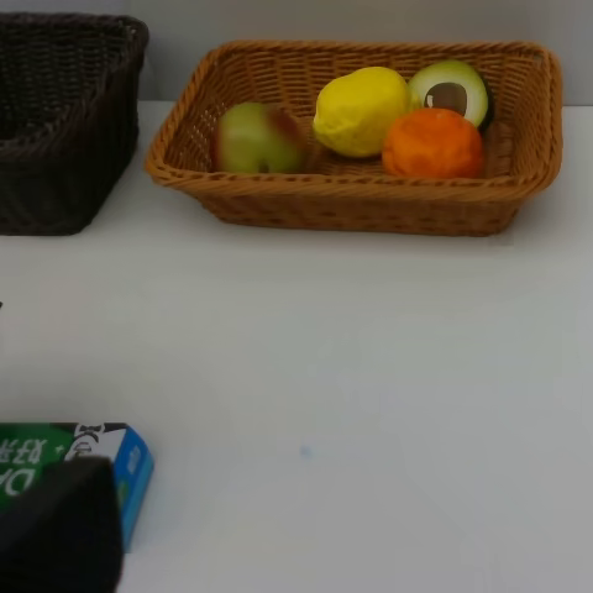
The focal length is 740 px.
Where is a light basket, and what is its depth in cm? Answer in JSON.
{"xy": [371, 205], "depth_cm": 52.5}
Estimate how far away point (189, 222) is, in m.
0.587
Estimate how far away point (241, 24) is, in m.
0.636
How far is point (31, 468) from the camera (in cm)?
38.9
